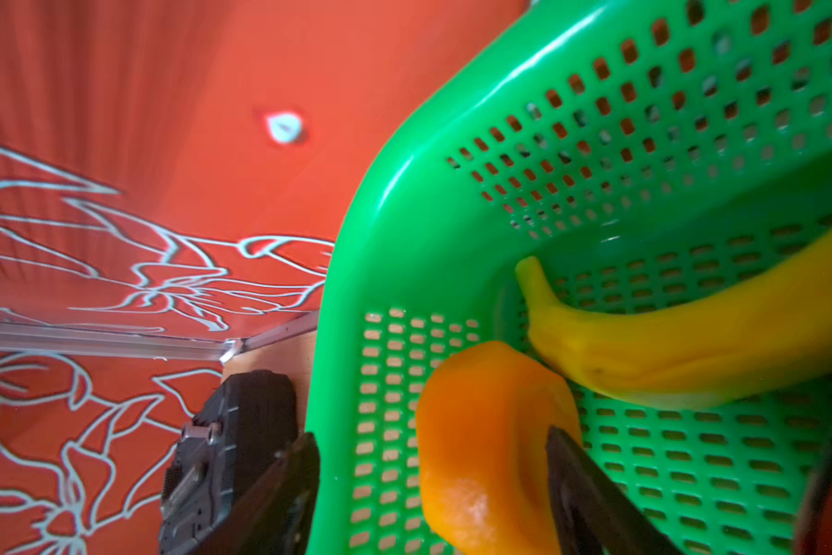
Prompt: For the green basket at 433,193 to end up at the banana at 673,345, does it shift right or left?
Response: Right.

Prompt: On screen, must the banana at 673,345 move down or up to reach the green basket at 433,193?
Response: Up.

